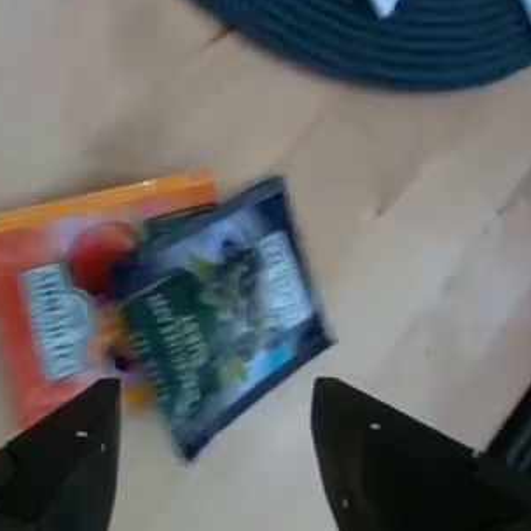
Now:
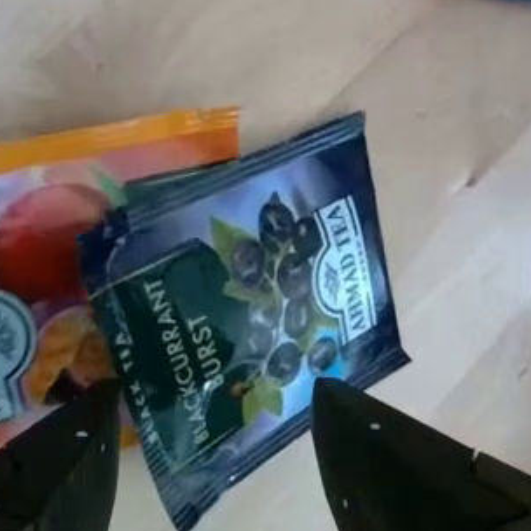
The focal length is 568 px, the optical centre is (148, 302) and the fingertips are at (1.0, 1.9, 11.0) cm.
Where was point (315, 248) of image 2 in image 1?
[259, 267]
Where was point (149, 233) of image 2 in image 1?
[151, 265]
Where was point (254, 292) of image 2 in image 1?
[222, 298]
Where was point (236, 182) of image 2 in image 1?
[205, 227]
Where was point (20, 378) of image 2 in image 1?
[86, 344]
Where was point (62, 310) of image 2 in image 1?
[111, 300]
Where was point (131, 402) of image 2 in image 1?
[147, 377]
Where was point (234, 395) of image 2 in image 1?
[214, 369]
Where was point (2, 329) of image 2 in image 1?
[75, 312]
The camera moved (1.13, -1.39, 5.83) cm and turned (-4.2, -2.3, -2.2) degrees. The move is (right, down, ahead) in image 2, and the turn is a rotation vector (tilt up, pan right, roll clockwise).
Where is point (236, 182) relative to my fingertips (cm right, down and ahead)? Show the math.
Same point in image 1: (205, 227)
Lens distortion: small
Without the rotation = (205, 227) rotated by (4.2, 2.3, 2.2) degrees = (233, 186)
Parallax in y = 186 - 182 = 4 px, too small to triangulate
Depth ≈ 10.9 cm
Right of the camera = (x - centre x) · depth / focal length = (236 - 148) · 10.9 / 568 = 1.7 cm
Down from the camera = (y - centre y) · depth / focal length = (182 - 302) · 10.9 / 568 = -2.3 cm
Offset = (right, down, depth) - fingertips = (1.7, -2.3, 10.9) - (1.0, 1.9, 11.0) = (0.7, -4.2, -0.1) cm
Between the fingers? no
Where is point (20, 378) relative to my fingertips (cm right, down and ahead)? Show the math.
Same point in image 1: (86, 344)
Lens distortion: small
Without the rotation = (86, 344) rotated by (4.2, 2.3, 2.2) degrees = (108, 300)
Parallax in x = 108 - 20 = 88 px
Pixels from centre = 108 - 148 = -40 px
Depth = (focal length · move right - pixels from centre · move ahead) / parallax = (568 · 1.13 - (-40) · 5.83) / 88 = (641.84 - (-233.2)) / 88 = 875.04 / 88 = 9.9 cm
Right of the camera = (x - centre x) · depth / focal length = (20 - 148) · 9.9 / 568 = -2.2 cm
Down from the camera = (y - centre y) · depth / focal length = (378 - 302) · 9.9 / 568 = 1.3 cm
Offset = (right, down, depth) - fingertips = (-2.2, 1.3, 9.9) - (1.0, 1.9, 11.0) = (-3.2, -0.6, -1.1) cm
Between the fingers? maybe
